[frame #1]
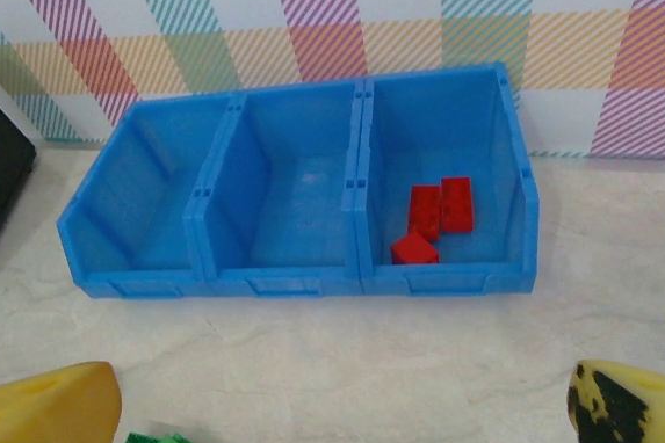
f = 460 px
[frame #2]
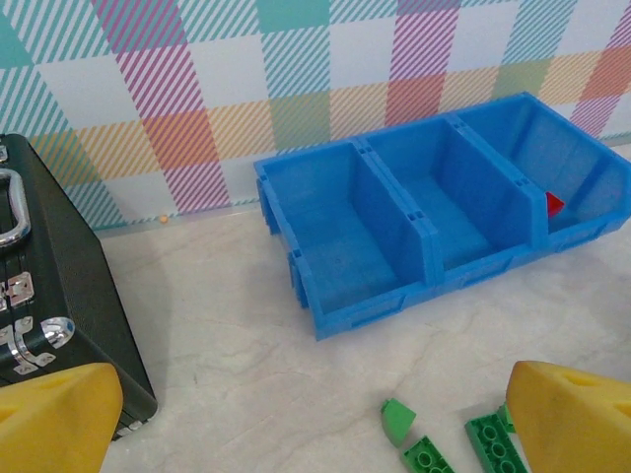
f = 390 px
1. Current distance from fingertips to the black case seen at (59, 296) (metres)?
0.27
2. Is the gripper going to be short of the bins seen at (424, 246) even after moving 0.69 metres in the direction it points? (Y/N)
N
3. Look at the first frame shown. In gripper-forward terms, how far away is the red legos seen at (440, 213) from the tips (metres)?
0.37
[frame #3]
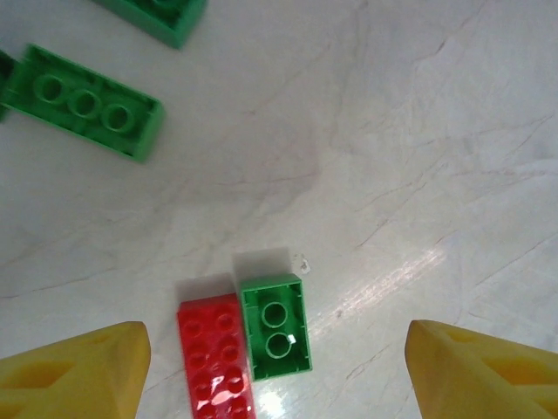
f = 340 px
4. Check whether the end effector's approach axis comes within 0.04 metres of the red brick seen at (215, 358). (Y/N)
N
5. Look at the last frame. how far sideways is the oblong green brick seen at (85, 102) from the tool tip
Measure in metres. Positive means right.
-0.09
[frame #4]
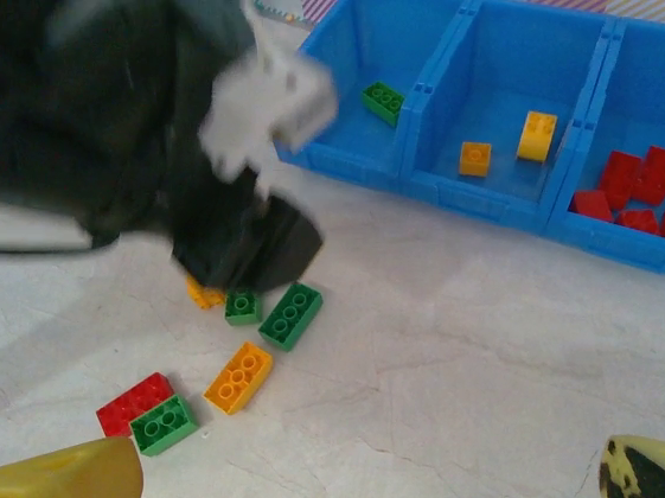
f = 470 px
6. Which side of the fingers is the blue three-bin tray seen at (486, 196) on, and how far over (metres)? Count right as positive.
0.12
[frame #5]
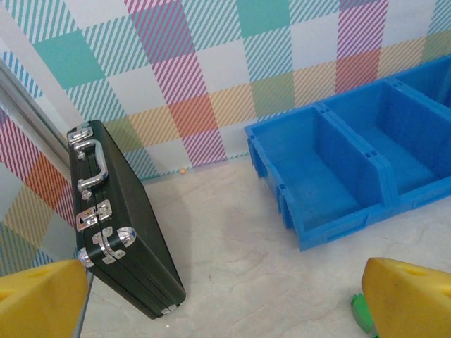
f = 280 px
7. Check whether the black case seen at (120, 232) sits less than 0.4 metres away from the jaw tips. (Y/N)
Y
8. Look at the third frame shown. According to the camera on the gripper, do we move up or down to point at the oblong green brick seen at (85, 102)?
up
